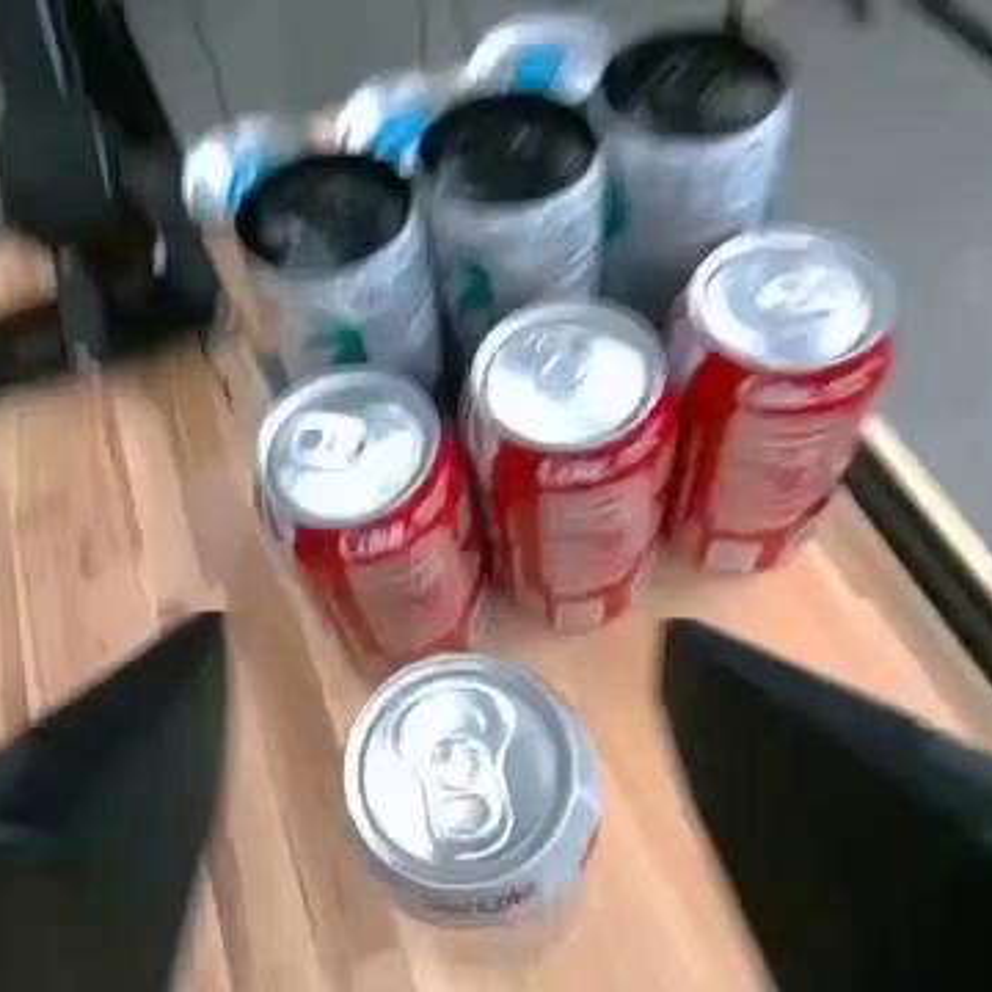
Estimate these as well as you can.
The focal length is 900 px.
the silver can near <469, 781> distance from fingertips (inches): 4
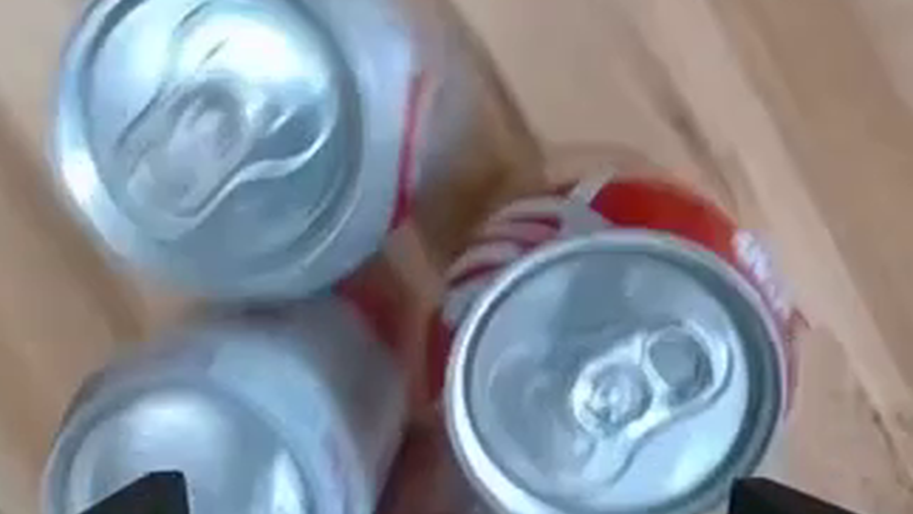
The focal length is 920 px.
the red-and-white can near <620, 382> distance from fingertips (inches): 2
